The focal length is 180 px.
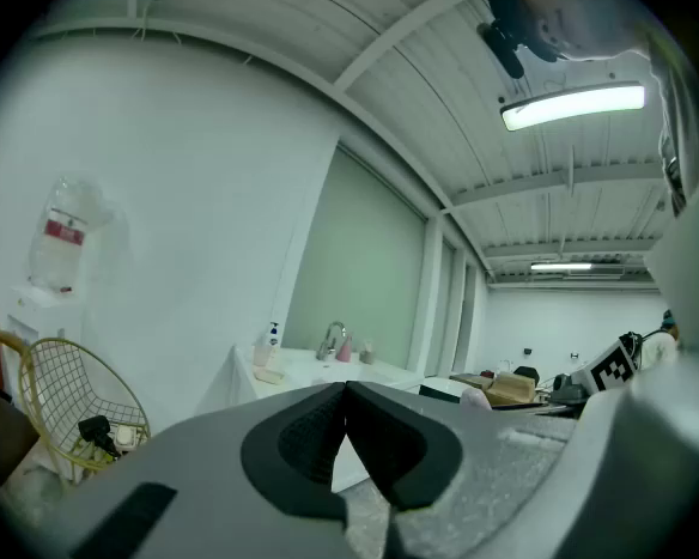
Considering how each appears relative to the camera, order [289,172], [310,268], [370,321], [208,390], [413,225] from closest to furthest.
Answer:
[208,390] < [289,172] < [310,268] < [370,321] < [413,225]

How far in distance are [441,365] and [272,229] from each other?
3.017 meters

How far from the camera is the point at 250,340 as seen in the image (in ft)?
2.855

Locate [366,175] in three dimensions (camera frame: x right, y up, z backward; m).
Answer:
(0.181, 1.084, -1.739)

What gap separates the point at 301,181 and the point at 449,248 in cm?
274.3

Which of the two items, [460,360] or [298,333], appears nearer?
[298,333]

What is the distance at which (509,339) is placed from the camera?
3.500 m

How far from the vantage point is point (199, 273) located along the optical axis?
738mm

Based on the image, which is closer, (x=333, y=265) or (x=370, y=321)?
(x=333, y=265)

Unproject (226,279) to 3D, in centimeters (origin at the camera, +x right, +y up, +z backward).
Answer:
(-62.7, 0.5, -82.0)

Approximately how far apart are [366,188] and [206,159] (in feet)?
4.566

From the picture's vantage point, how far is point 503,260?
3284 mm

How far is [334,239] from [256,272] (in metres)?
0.705

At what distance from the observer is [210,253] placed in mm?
774

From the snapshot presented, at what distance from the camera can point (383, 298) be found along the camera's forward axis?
1.787m

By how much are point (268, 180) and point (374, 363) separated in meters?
1.484

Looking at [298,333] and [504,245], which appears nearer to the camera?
[298,333]

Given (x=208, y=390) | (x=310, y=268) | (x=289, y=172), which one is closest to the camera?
(x=208, y=390)

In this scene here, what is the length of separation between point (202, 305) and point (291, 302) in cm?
55.3

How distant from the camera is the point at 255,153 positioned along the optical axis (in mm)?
914

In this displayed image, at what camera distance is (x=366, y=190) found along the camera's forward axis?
171.9 cm

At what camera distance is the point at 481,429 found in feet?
0.138

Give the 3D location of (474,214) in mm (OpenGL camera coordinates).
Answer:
(1992, 1052, -2491)
